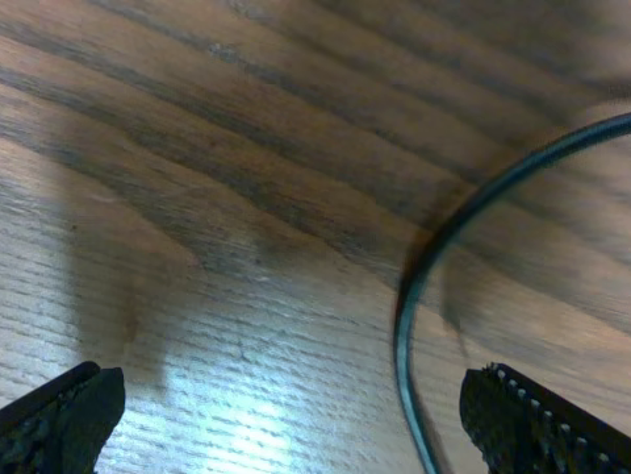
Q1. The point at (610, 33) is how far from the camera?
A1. The camera is separated from the point at (610, 33) by 10.1 cm.

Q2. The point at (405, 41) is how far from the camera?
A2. The camera is separated from the point at (405, 41) by 9.4 cm.

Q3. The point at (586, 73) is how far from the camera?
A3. The camera is separated from the point at (586, 73) by 10.2 cm.

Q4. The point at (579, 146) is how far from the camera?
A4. The camera is separated from the point at (579, 146) by 10.5 cm.

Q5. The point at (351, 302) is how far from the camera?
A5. The camera is separated from the point at (351, 302) by 10.8 cm.

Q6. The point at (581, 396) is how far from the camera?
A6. The camera is separated from the point at (581, 396) by 12.5 cm.

